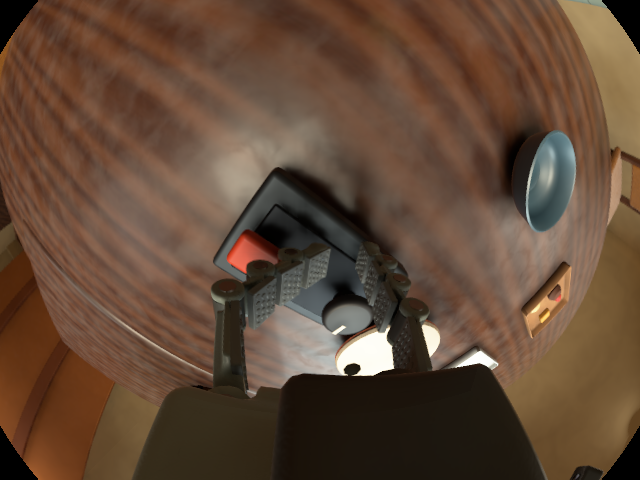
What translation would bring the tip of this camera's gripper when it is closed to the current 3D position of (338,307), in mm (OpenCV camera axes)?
(10, 35, 9)

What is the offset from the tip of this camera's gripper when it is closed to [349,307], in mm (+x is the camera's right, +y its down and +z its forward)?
(19, 35, 9)

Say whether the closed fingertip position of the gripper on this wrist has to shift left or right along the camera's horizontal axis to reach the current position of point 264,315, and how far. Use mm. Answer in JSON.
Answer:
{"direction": "left", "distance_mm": 30}

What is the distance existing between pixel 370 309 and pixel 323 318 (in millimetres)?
37

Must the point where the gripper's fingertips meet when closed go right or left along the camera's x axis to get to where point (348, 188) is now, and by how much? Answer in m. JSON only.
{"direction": "right", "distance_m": 0.020}

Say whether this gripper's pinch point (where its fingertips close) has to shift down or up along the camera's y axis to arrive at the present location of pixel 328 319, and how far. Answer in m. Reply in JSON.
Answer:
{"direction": "down", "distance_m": 0.046}

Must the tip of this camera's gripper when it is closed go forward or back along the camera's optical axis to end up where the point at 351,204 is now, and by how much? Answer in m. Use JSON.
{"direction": "forward", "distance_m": 0.035}

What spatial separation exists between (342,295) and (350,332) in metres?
0.037

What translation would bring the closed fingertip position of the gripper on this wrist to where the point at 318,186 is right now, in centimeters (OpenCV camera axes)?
(-0.4, -5.8, 2.7)

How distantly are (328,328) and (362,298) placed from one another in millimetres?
38

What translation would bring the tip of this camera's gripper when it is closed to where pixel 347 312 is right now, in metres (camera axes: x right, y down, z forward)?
(0.018, 0.040, 0.012)

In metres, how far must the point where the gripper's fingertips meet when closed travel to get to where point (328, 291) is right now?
0.046

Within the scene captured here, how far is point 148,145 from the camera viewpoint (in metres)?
0.146

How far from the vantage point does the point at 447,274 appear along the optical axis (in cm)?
22.9

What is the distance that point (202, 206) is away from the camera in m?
0.179

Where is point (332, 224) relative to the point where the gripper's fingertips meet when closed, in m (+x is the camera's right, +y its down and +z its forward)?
(0.006, -0.026, 0.012)

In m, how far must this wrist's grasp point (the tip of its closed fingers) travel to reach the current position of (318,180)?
0.067

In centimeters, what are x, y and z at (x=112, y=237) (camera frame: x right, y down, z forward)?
(-25.4, -0.3, 18.9)

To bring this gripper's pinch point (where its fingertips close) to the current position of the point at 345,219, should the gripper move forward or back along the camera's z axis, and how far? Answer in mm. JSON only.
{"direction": "forward", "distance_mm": 22}

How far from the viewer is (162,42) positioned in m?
0.101
